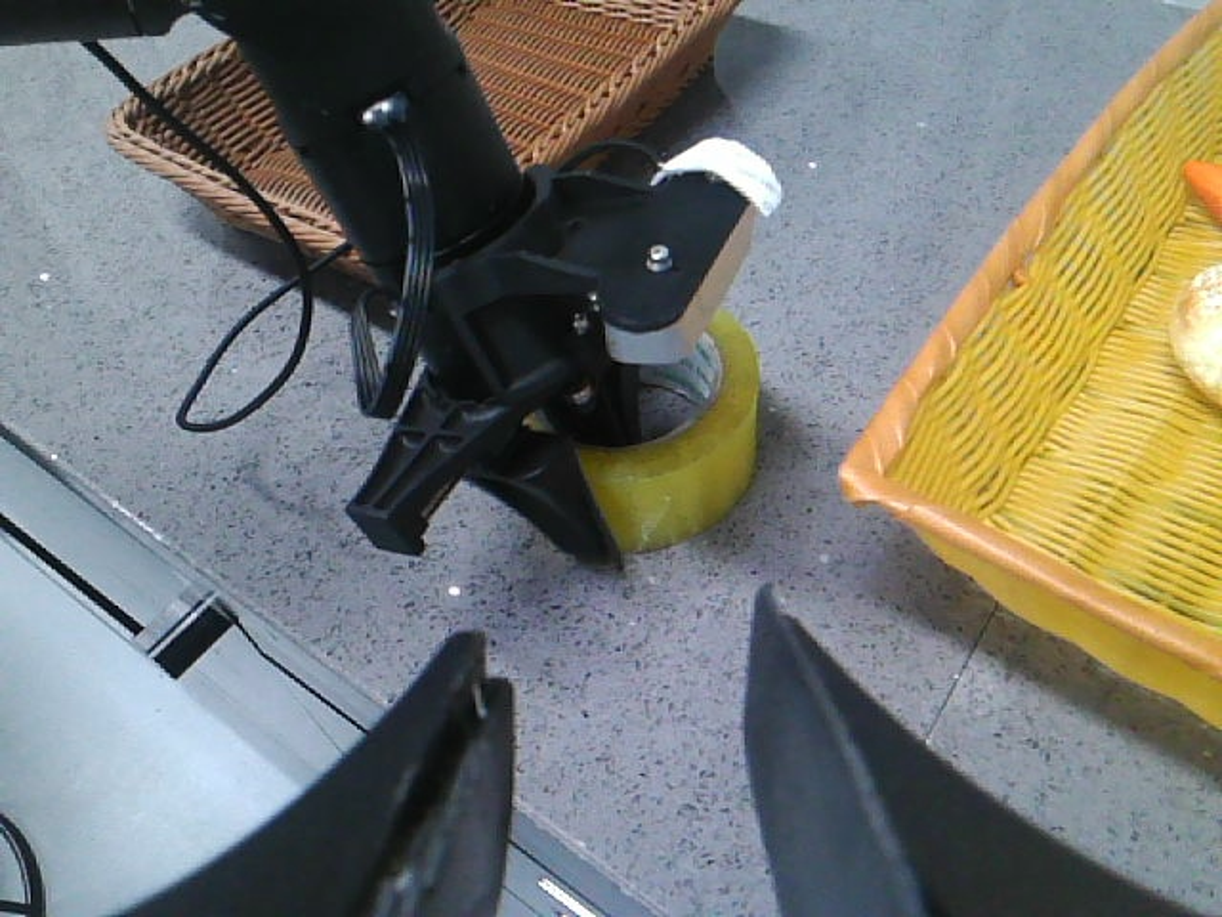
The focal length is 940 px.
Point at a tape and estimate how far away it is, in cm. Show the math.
Pixel: (669, 488)
Endpoints: (609, 523), (759, 376)
Apparent size = √((759 − 609)² + (523 − 376)²) = 210 px
True size ≈ 8.2 cm
Depth = focal length × true size / apparent size = 940 × 8.2 / 210 = 36.7 cm
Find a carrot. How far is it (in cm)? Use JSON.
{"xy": [1203, 176], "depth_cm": 44.5}
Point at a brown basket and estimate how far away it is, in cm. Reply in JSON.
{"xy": [575, 75], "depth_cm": 59.6}
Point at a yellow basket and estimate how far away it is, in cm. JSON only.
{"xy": [1045, 444], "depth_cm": 37.5}
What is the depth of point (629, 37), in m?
0.618
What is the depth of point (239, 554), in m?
0.398
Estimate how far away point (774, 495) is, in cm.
39.0
